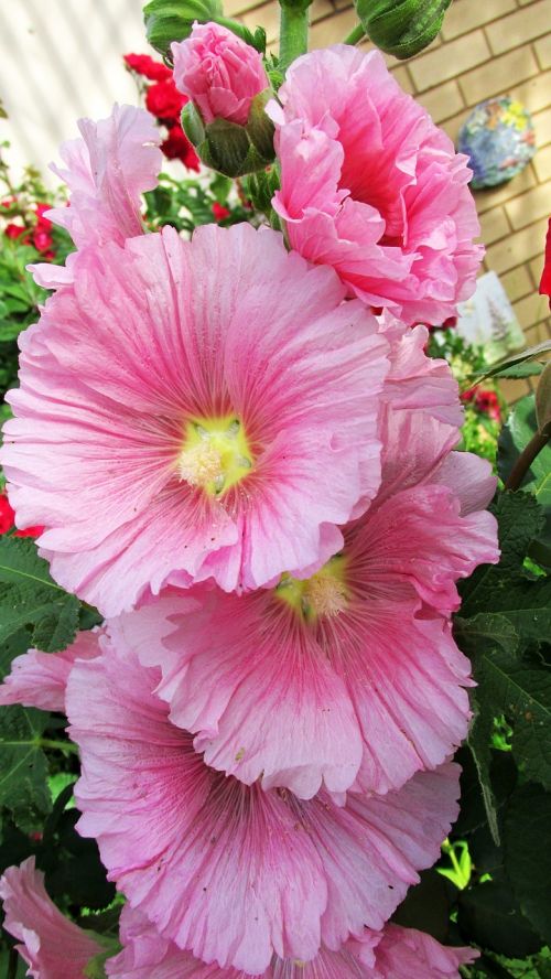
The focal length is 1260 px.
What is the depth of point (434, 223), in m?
1.244
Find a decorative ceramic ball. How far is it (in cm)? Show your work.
Pixel: (497, 141)
Edge pixels: (485, 186), (508, 96)
Size in pixels = sqrt((508 - 485)^2 + (186 - 96)^2) = 93 px
Physical size ≈ 26.2 cm
Distance = focal length * physical size / size in pixels = 1260 * 26.2 / 93 = 355.0 cm
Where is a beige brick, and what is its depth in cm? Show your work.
Pixel: (498, 75)
Edge pixels: (463, 93), (533, 57)
Size in pixels = sqrt((533 - 463)^2 + (93 - 57)^2) = 79 px
Physical size ≈ 22.0 cm
Distance = focal length * physical size / size in pixels = 1260 * 22.0 / 79 = 350.9 cm
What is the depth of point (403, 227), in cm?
123.8
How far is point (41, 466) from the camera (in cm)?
122.7
